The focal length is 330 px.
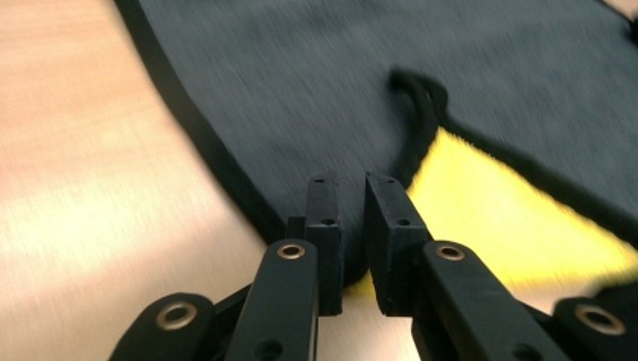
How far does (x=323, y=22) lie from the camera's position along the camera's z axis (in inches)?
7.34

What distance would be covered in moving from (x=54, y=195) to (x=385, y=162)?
0.13 metres

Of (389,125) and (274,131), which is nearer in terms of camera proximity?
(274,131)

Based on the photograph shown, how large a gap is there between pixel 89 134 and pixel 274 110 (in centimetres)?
7.1

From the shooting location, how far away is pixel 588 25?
289 mm

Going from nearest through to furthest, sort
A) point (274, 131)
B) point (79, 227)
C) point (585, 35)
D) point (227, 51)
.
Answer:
point (79, 227)
point (274, 131)
point (227, 51)
point (585, 35)

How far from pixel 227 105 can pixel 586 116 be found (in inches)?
9.47

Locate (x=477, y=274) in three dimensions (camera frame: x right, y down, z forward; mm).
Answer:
(31, 18, 63)

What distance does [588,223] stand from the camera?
6.92 inches

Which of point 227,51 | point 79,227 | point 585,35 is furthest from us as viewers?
point 585,35

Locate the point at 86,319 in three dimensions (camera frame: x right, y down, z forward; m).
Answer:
(-0.068, 0.041, 0.096)

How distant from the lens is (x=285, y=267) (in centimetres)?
6.6

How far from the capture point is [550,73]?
9.40 inches

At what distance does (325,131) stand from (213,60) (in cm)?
6.3

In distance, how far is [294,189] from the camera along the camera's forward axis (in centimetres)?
12.3

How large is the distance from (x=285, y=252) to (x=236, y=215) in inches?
2.22

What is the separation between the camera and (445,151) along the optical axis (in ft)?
0.56

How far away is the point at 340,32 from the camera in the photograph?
187 mm

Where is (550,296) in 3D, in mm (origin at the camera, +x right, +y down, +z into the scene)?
(101, 51, 143)

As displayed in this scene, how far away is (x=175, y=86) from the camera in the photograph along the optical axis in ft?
0.47

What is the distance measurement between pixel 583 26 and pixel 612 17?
4.5cm

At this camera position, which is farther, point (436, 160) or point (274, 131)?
point (436, 160)

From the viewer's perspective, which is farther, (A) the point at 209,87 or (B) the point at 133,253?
(A) the point at 209,87
